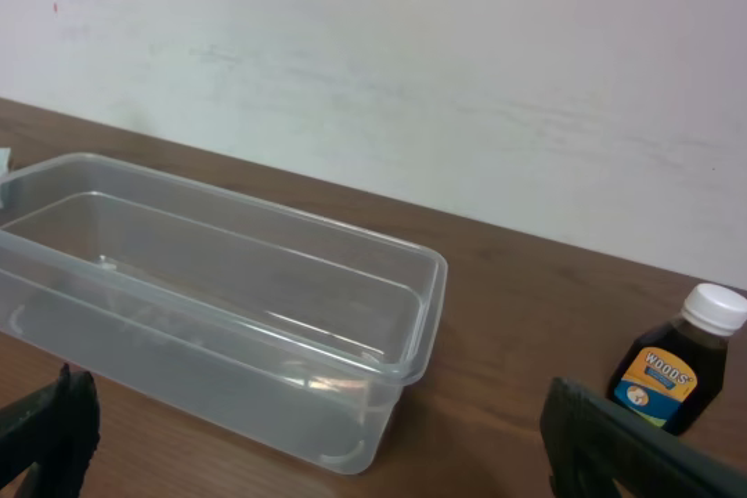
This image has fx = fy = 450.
(1) Is 8.2 centimeters more than the distance from the fingertips to the container at [248, 323]? Yes or no?
Solution: No.
(2) Q: lateral offset of the white cap from the end effector's fingertips. Measure in centimetres.
Solution: right 23.8
(3) How far is the white cap from me, looking through this camera in centimetres? Just the number.
Solution: 26.7
